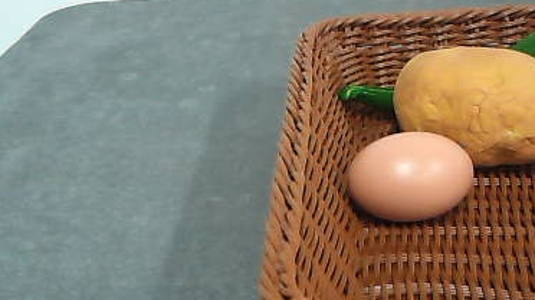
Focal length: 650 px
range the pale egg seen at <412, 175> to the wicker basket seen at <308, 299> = 11.4 centimetres
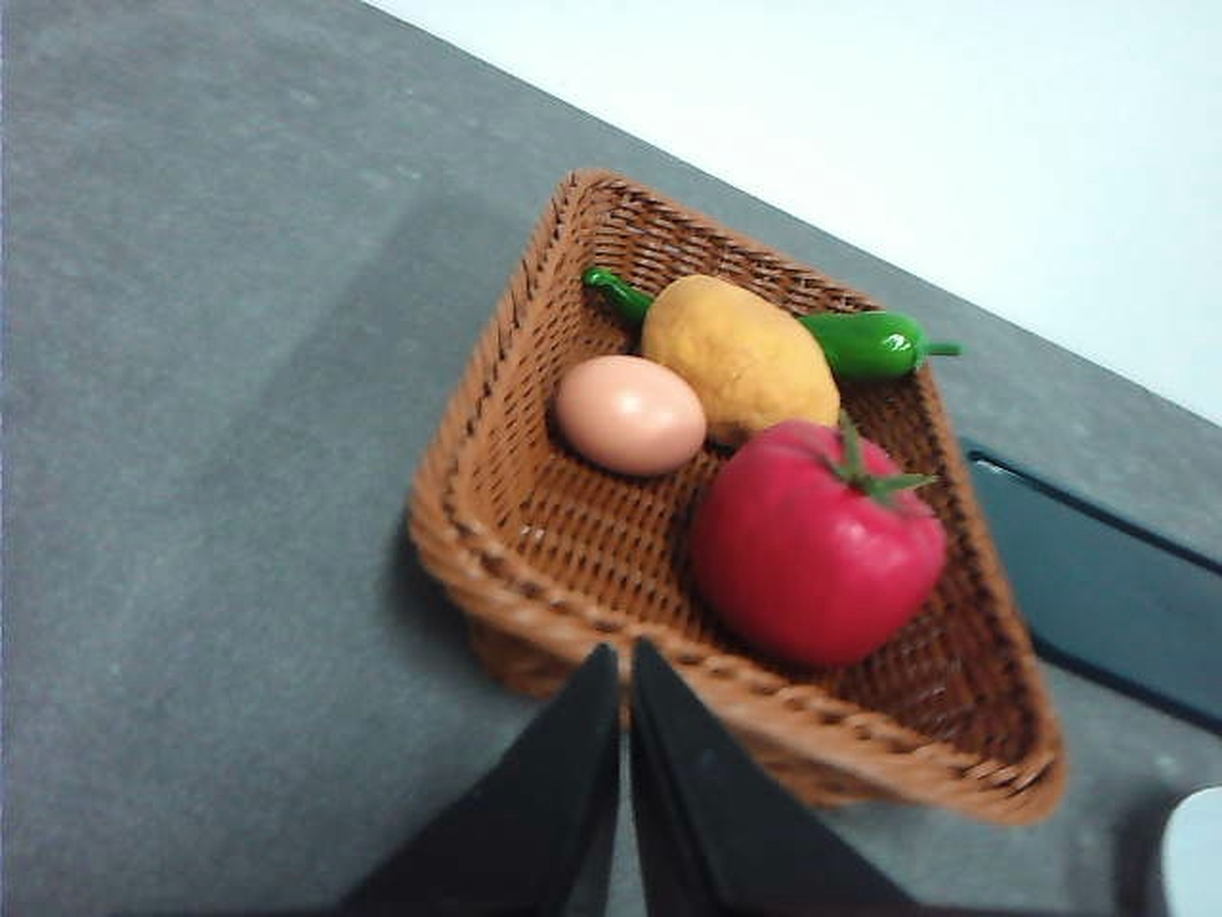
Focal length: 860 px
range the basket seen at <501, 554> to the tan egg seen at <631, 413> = 11.7 centimetres
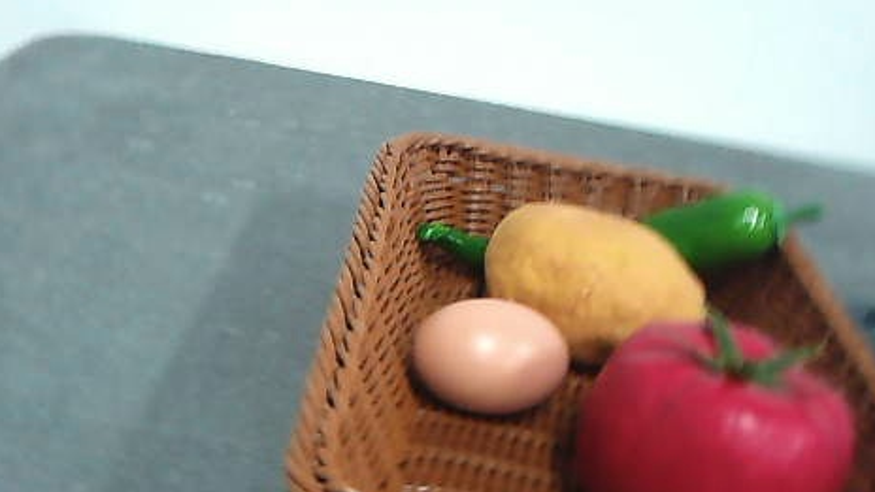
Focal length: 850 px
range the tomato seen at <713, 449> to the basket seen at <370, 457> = 10.0 centimetres
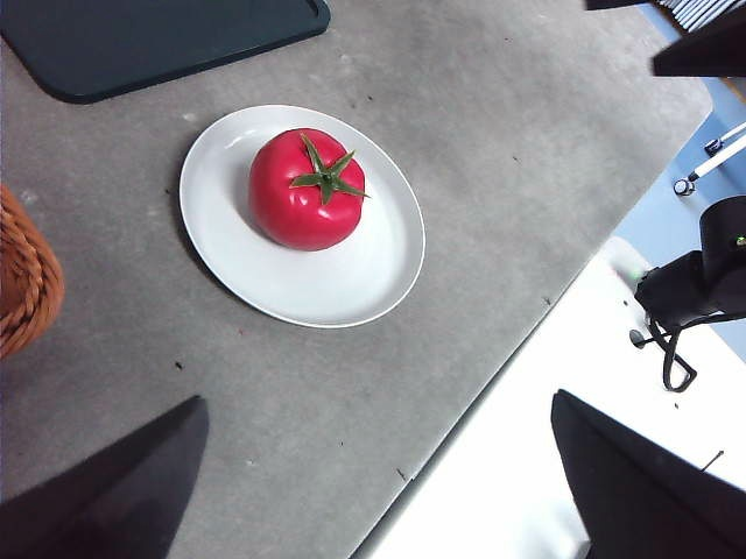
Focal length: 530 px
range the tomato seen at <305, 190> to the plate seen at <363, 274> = 8.6 centimetres
